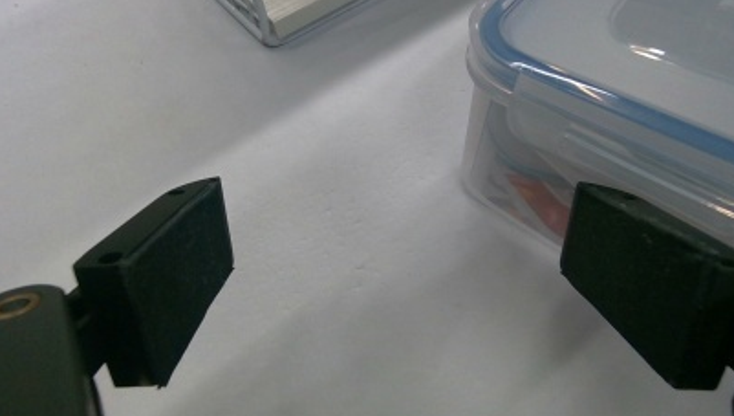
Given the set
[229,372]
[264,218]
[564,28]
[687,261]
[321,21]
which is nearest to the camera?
[687,261]

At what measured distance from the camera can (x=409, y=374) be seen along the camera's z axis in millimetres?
118

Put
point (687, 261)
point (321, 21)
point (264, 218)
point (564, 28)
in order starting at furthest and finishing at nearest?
point (321, 21) > point (564, 28) > point (264, 218) > point (687, 261)

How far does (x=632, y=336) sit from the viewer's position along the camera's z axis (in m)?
0.077

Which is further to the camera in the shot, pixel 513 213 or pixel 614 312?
pixel 513 213

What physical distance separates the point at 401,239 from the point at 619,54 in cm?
13.8

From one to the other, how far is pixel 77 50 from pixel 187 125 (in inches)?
3.86

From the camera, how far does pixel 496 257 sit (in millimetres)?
136

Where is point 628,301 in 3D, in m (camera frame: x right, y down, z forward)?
(0.052, 0.018, 0.077)

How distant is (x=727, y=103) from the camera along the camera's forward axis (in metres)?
0.162

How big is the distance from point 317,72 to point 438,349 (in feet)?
0.449

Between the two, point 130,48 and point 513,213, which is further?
point 130,48

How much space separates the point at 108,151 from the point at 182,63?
2.34 inches

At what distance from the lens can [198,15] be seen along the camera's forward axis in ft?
0.735

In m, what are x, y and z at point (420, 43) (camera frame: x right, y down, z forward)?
(0.026, -0.082, 0.197)

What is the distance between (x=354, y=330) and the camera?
0.127m

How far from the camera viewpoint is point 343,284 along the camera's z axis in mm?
135

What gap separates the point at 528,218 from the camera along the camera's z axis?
0.451 ft

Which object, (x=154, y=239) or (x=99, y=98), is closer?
(x=154, y=239)

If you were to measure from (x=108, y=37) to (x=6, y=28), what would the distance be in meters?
0.068

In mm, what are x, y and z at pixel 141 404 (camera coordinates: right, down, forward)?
(-69, 60, 121)

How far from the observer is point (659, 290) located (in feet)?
0.231

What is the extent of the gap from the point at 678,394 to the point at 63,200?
0.227 metres
